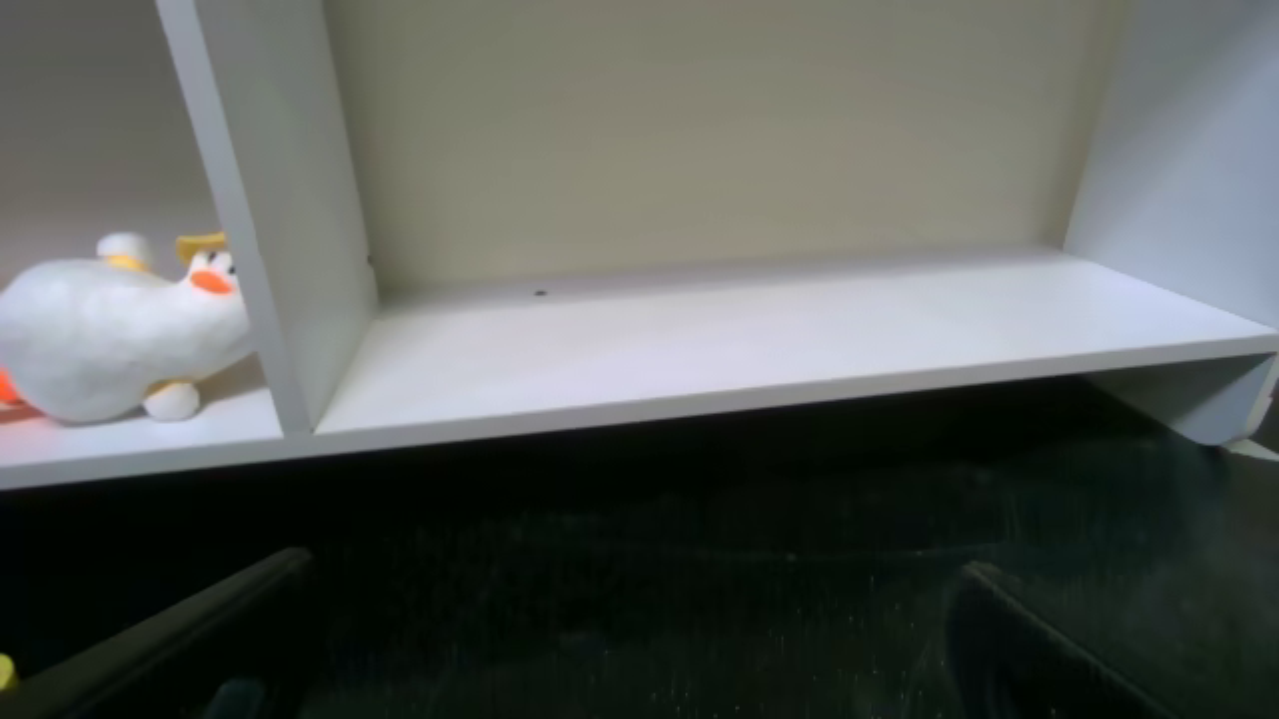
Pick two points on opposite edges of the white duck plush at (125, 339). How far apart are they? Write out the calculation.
True size ≈ 8.5 cm
Edge pixels: (125, 234), (125, 412)
Size in pixels = 412 - 234 = 178 px
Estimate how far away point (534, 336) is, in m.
0.387
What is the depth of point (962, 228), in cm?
52.1
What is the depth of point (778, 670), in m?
0.283
